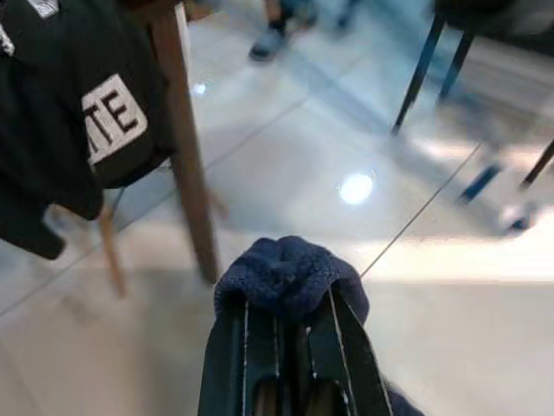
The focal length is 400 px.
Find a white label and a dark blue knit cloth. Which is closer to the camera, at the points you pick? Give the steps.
White label: at (116, 119), depth ≈ 43.3 cm
Dark blue knit cloth: at (285, 274), depth ≈ 8.2 cm
Comparison: 8.2 < 43.3
Closer to the camera: dark blue knit cloth
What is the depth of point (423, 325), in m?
0.877
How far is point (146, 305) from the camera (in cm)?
96.2
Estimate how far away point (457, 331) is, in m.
0.865
